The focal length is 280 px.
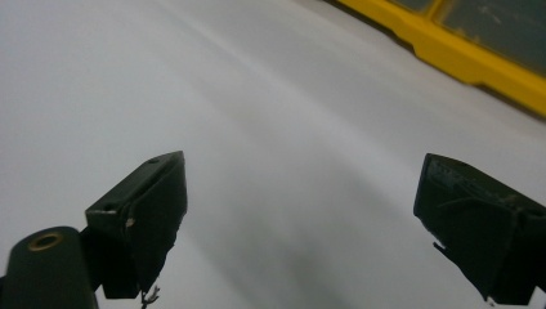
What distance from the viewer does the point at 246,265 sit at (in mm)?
172

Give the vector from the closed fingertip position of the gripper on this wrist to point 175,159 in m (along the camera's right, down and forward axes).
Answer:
(-0.039, -0.005, -0.024)

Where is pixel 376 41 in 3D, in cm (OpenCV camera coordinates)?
(10.1, -10.9, 27.0)

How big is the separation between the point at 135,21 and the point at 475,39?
1.010 feet

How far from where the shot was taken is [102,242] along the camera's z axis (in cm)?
6.4

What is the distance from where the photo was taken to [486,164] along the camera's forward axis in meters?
0.21

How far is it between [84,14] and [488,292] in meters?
0.36

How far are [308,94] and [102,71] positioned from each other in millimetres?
179

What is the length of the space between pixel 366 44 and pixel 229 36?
0.13m

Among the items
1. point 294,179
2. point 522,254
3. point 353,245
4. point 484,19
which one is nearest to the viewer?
point 522,254

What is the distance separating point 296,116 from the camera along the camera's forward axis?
0.742ft

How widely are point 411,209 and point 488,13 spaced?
0.552ft

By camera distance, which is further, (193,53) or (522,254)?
(193,53)

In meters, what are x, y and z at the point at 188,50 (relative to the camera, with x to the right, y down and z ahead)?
(-0.077, -0.095, 0.255)

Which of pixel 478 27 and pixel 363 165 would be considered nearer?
pixel 363 165

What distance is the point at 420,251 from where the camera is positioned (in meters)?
0.18

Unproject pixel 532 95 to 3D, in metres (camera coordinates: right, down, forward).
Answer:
(0.205, -0.046, 0.220)

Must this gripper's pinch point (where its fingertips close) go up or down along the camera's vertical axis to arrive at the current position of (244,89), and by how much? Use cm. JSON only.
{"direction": "up", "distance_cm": 6.1}

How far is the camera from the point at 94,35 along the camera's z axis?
260 millimetres

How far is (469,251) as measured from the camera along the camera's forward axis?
7.2cm

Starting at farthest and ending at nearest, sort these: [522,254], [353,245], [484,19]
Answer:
[484,19], [353,245], [522,254]

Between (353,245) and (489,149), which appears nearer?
(353,245)

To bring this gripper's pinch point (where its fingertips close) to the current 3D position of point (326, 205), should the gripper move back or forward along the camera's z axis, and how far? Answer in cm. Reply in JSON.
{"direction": "forward", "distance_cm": 8.0}

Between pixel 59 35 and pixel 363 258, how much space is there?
0.32 meters

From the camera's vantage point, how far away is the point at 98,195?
189 millimetres

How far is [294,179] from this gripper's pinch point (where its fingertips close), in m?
0.09

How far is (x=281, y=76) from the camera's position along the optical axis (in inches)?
9.66
